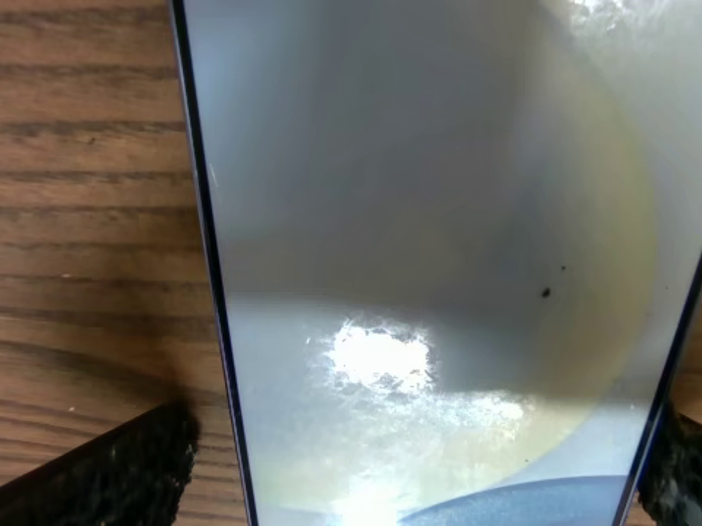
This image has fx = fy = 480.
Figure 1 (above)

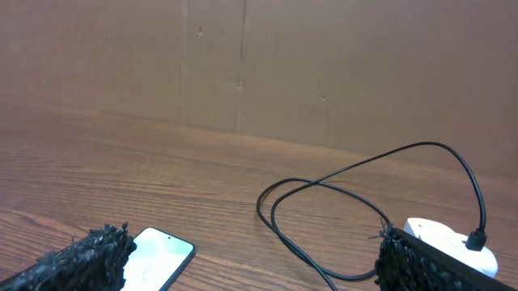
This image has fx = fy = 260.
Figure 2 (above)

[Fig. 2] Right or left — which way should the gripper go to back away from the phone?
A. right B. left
A. right
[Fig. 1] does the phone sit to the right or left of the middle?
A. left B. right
B. right
